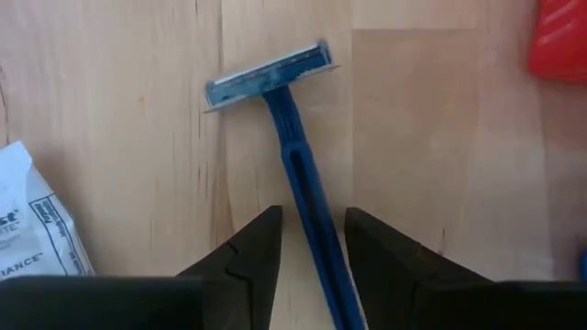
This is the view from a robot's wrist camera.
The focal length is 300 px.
### Exercise: find the lateral displacement from the fingertips to the blue razor seen at (291, 160). Round it.
Should be 0.01 meters to the left.

### In the gripper's own frame, where vertically is the blue razor seen at (291, 160) compared with the gripper's line of pointing? Round it.
Nudge it 0.02 meters up.

